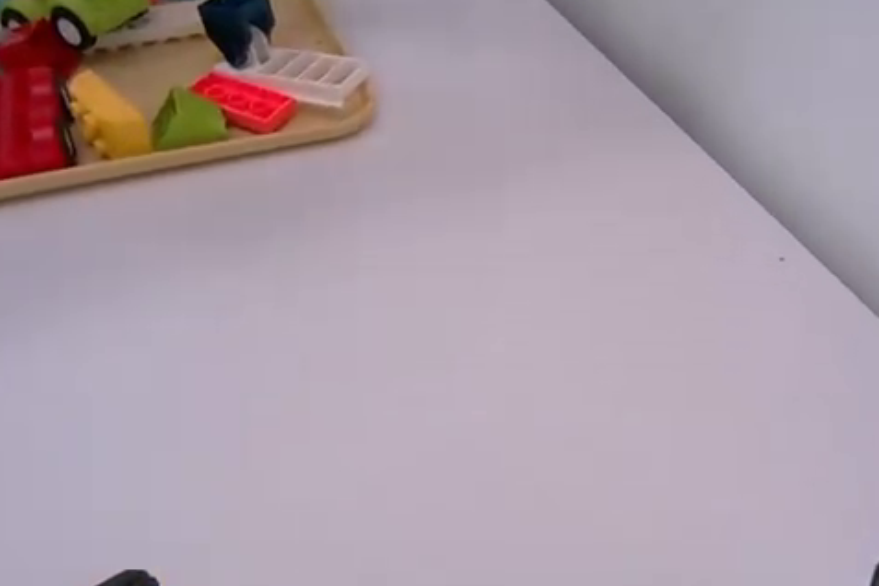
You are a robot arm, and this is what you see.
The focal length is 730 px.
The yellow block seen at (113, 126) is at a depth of 406 mm.
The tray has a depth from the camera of 489 mm.
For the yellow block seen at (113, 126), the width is 31 mm.
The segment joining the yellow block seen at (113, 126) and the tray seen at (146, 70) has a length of 107 mm.
